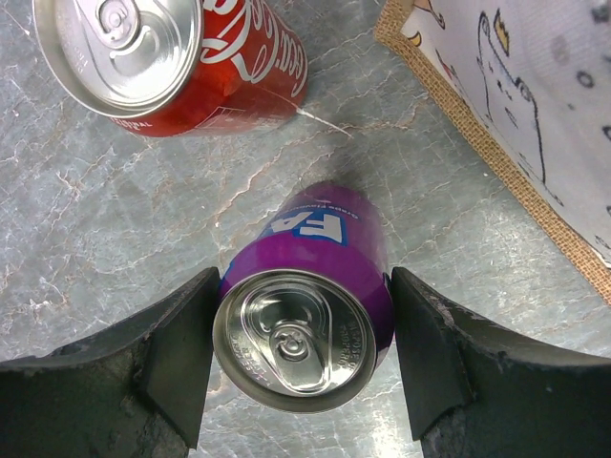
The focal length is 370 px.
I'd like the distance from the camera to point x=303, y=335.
112 millimetres

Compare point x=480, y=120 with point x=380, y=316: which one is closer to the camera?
point x=380, y=316

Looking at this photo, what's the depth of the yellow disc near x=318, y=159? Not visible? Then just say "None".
None

